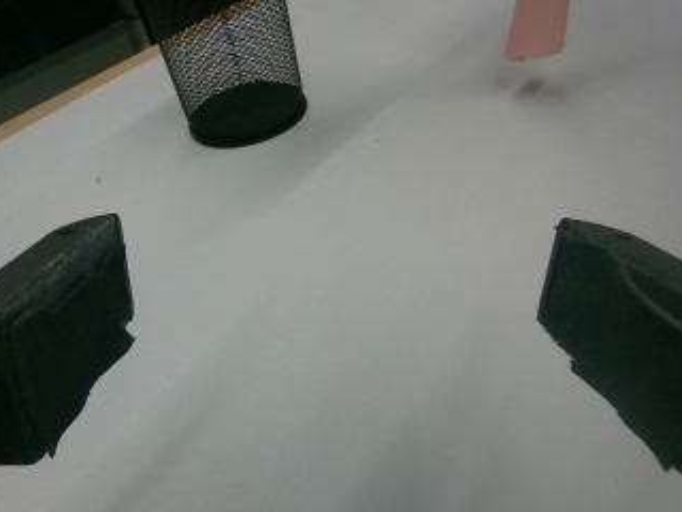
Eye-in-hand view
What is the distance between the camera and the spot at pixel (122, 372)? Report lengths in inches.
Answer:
7.0 inches, roughly.
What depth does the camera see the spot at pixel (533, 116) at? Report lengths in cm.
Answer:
About 27.1 centimetres from the camera.
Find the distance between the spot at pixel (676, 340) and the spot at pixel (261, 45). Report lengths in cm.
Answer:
I'd say 25.9 centimetres.
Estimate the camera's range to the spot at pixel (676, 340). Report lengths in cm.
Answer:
That's 6.9 centimetres.
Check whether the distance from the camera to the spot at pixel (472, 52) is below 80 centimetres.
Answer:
Yes.
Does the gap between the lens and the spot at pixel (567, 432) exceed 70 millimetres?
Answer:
Yes.
